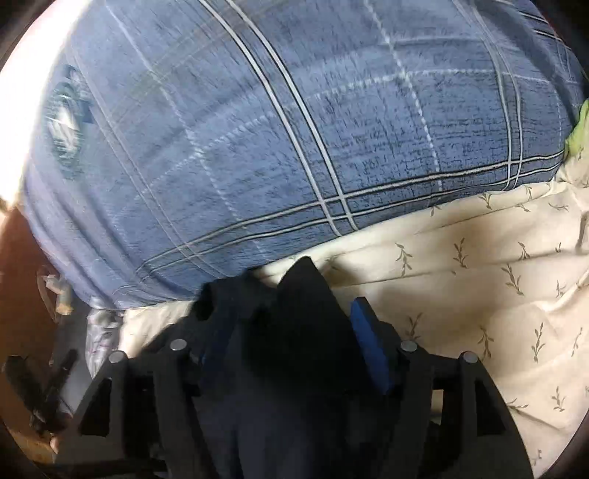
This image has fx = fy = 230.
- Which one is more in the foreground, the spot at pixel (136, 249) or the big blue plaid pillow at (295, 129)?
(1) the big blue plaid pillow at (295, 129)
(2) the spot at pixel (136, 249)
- 1
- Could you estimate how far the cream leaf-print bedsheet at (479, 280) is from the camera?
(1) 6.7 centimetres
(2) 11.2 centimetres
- 2
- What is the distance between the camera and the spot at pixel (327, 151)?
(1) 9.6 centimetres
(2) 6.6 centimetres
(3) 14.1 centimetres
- 3
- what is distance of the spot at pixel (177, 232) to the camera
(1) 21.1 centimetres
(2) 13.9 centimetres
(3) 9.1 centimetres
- 1
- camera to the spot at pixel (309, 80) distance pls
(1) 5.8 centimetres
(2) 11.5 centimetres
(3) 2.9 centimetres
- 2
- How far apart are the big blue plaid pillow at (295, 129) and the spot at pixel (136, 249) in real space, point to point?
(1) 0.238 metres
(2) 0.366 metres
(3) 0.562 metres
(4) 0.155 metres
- 1
